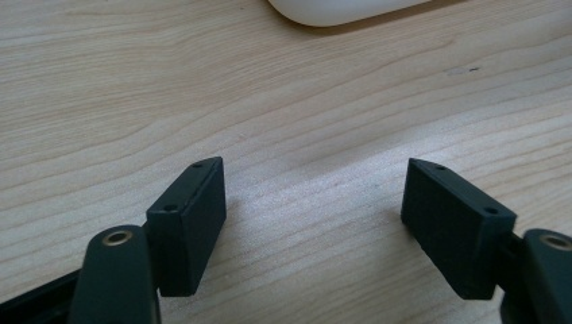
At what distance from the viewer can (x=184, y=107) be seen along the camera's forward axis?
132 millimetres

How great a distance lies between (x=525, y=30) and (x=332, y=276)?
0.169m

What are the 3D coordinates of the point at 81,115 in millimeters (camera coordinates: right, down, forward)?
(-91, -21, 130)

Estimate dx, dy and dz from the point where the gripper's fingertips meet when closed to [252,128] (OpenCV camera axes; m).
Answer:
(-0.024, -0.022, 0.013)

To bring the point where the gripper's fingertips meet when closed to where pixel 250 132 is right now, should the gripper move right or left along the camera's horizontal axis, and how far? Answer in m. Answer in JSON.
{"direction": "left", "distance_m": 0.025}

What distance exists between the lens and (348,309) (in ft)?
0.304

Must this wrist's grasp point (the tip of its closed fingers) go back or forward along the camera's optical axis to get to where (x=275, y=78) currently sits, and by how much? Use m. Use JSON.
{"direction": "forward", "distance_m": 0.027}

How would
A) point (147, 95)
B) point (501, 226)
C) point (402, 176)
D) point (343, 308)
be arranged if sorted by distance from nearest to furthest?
point (501, 226), point (343, 308), point (402, 176), point (147, 95)

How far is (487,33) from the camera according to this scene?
157 millimetres

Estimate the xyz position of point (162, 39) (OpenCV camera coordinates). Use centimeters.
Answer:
(-6.5, -6.5, 15.4)

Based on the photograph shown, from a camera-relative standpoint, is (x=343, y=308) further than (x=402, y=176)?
No

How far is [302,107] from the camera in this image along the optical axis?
132 mm

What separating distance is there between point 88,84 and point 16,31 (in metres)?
0.062

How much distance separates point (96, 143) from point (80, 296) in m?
0.094

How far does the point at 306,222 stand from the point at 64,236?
8.7 centimetres

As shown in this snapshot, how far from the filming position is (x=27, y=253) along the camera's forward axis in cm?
10.1

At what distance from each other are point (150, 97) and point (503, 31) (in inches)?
7.35

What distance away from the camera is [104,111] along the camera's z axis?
131 millimetres

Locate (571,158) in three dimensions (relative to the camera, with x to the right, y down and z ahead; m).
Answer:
(0.116, -0.002, 0.118)

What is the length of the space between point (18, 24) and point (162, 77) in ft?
0.311

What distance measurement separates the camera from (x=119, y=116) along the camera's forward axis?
0.424 feet

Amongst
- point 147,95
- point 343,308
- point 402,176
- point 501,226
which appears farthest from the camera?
point 147,95

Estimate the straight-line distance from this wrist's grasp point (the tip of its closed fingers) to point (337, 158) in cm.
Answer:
1.5

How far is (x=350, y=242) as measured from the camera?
0.338 feet

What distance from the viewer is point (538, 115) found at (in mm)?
129

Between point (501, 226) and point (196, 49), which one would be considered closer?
point (501, 226)
